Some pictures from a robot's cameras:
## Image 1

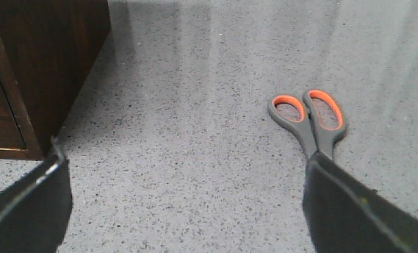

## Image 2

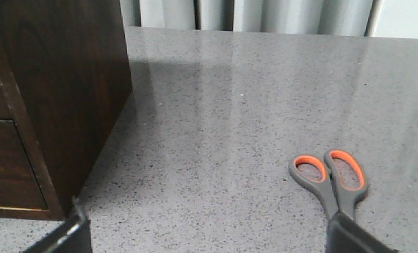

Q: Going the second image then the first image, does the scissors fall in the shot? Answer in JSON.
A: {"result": "no"}
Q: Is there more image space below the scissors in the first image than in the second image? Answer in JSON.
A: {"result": "yes"}
